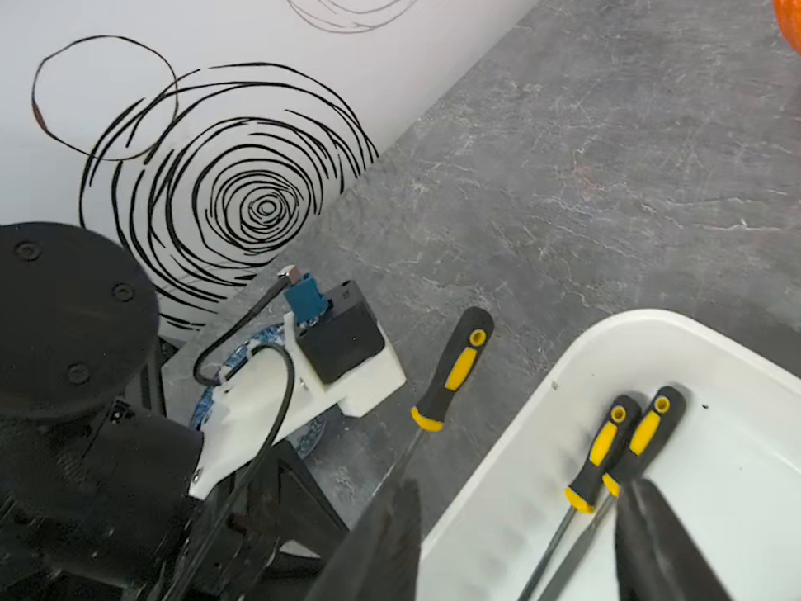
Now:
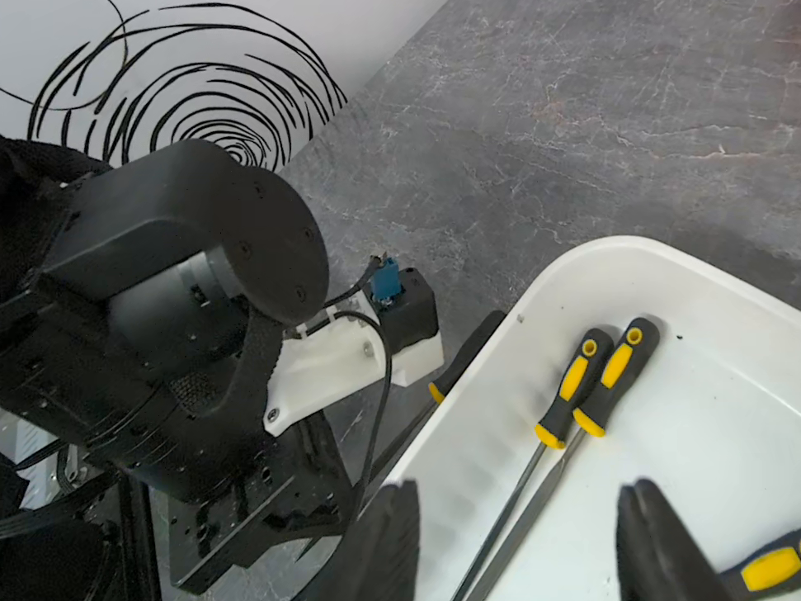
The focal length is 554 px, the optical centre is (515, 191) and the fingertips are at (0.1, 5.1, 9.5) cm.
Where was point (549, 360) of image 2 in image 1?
[580, 425]
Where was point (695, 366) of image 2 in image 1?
[721, 435]
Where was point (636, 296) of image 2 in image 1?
[663, 365]
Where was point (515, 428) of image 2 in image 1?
[546, 491]
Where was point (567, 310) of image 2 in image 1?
[598, 378]
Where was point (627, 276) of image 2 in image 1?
[655, 347]
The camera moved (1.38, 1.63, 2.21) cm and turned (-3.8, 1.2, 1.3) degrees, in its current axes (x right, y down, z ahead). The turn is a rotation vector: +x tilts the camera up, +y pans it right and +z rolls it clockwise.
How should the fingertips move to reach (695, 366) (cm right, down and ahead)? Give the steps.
Match in image 1: (721, 435)
Lens distortion: small, but non-square pixels can throw off triangulation
Depth by eye ≈ 28.0 cm
Right of the camera ≈ 9.1 cm
Down from the camera ≈ 8.2 cm
From the fingertips = (right, down, depth) − fingertips = (9.1, 8.2, 28.0) − (0.1, 5.1, 9.5) = (9.0, 3.1, 18.5) cm
If I closed now, would that point be between the fingertips? no
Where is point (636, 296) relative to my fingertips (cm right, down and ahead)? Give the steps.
Match in image 1: (663, 365)
Lens distortion: small, but non-square pixels can throw off triangulation
Depth by eye ≈ 29.3 cm
Right of the camera ≈ 6.4 cm
Down from the camera ≈ 5.2 cm
From the fingertips = (right, down, depth) − fingertips = (6.4, 5.2, 29.3) − (0.1, 5.1, 9.5) = (6.3, 0.1, 19.8) cm
If I closed now, would that point be between the fingertips? no
